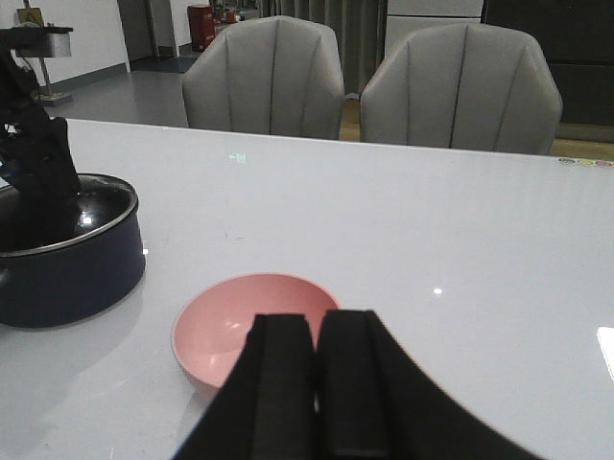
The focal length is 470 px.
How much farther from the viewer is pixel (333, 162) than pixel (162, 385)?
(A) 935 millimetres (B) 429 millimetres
B
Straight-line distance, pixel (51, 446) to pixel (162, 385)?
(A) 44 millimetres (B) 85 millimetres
B
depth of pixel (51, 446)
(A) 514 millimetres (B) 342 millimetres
B
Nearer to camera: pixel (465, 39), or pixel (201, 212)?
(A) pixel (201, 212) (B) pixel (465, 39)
A
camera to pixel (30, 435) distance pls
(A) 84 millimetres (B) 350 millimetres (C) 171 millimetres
B
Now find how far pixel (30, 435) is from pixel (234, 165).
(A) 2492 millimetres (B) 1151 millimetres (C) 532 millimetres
C
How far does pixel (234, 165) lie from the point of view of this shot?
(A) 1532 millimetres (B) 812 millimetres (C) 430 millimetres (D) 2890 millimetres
B
